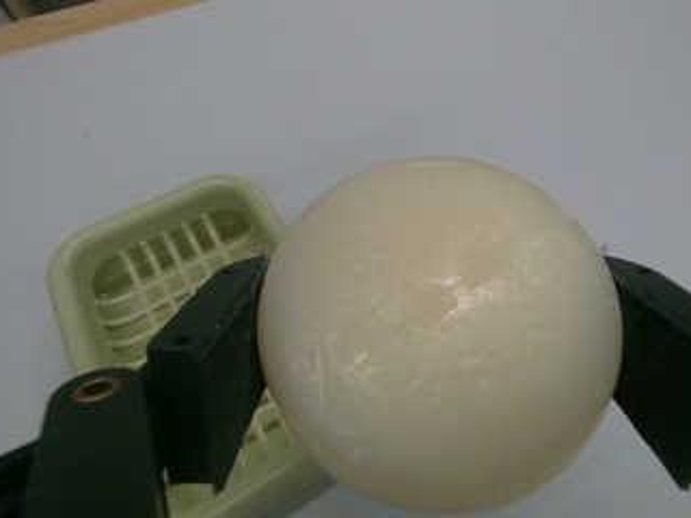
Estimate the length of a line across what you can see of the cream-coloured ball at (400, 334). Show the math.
Real size: about 6.0 cm
Opposite edges: (260, 334), (620, 334)
Apparent size = 620 - 260 = 360 px
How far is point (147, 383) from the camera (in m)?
0.07
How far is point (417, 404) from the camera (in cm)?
6.6
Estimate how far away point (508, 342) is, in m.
0.07
